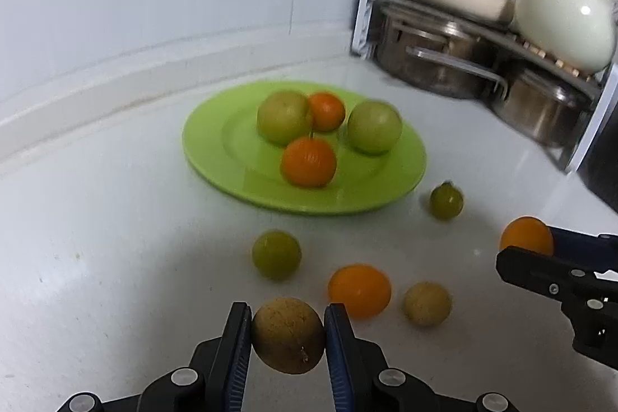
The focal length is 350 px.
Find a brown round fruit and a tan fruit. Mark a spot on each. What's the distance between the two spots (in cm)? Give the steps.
Brown round fruit: at (288, 334), depth: about 10.8 cm
Tan fruit: at (426, 304), depth: about 18.1 cm
Offset across the image: about 7.9 cm
Depth offset = 18.1 - 10.8 = 7.3 cm
Distance = sqrt(offset across the image^2 + depth offset^2) = sqrt(7.9^2 + 7.3^2) = 10.8 cm
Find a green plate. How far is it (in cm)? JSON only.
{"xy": [236, 175], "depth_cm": 25.6}
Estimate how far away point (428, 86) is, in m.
0.453
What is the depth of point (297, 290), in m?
0.207
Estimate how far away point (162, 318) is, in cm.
18.4
